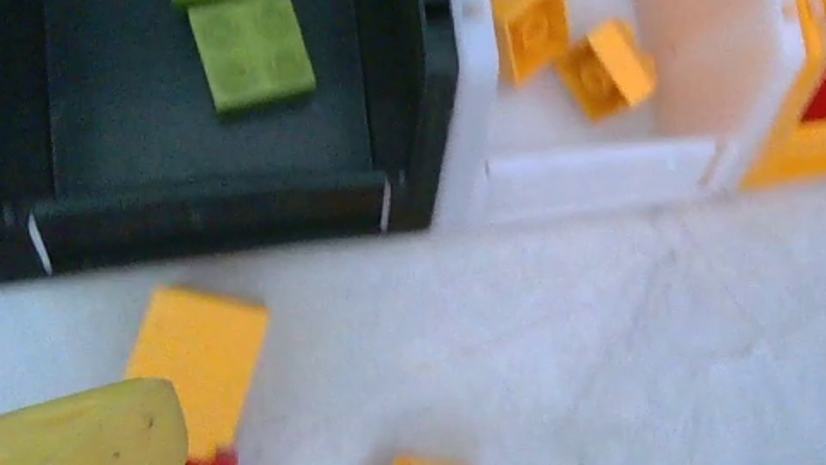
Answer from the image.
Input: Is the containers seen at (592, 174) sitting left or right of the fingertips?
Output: right
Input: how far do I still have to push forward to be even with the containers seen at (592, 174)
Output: 13.4cm
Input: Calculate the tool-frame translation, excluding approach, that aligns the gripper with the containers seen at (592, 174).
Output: 2.6cm right, 3.2cm down
